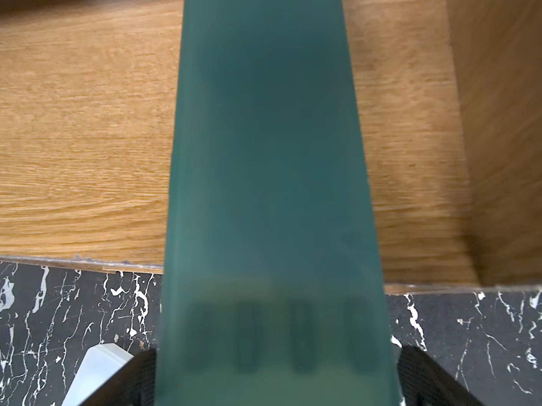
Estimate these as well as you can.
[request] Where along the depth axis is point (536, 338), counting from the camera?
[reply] About 0.215 m
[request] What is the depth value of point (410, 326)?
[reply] About 0.238 m
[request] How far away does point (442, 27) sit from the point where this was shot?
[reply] About 0.127 m
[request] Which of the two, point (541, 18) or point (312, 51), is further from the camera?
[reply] Point (312, 51)
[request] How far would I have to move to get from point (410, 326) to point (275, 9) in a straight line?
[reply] About 0.261 m
